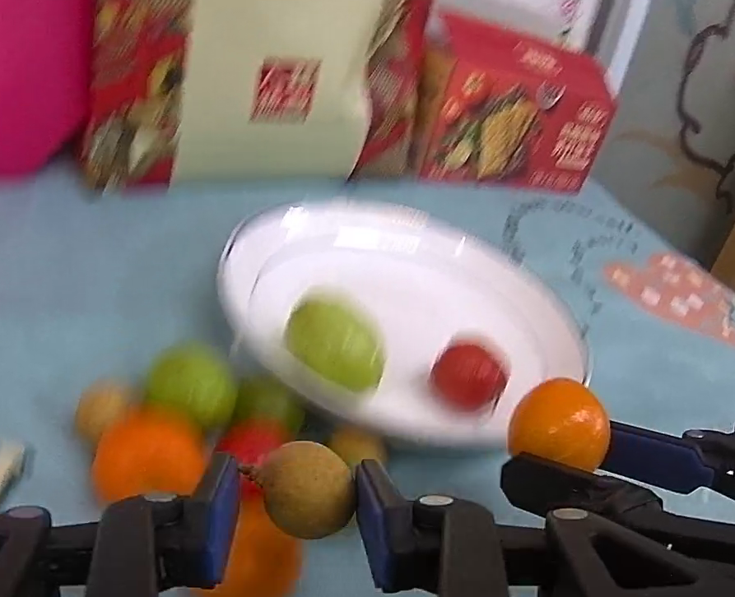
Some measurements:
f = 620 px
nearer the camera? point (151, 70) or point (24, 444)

point (24, 444)

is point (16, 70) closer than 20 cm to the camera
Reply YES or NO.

NO

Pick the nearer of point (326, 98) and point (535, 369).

point (535, 369)

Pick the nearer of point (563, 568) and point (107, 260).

point (563, 568)

